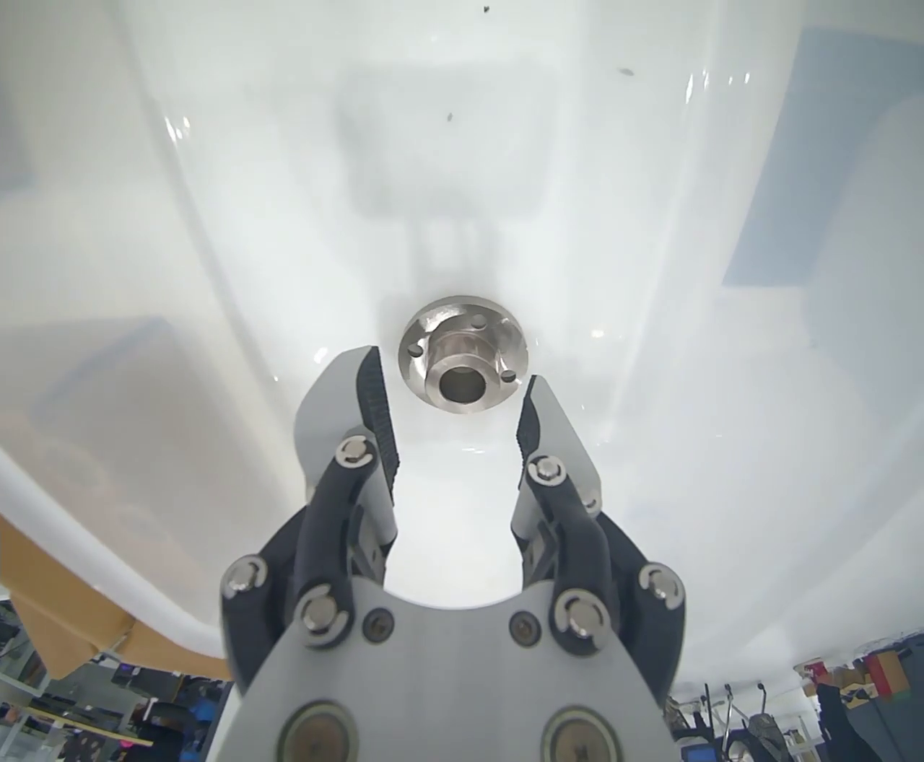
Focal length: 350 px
How much is the width of the metal flanged hub near (462, 361)? A rough figure will do. Write numbers in words. two inches
How far away does the metal flanged hub near (462, 361) sit from the point where this was shot? A rough figure will do. Write numbers in words. five inches
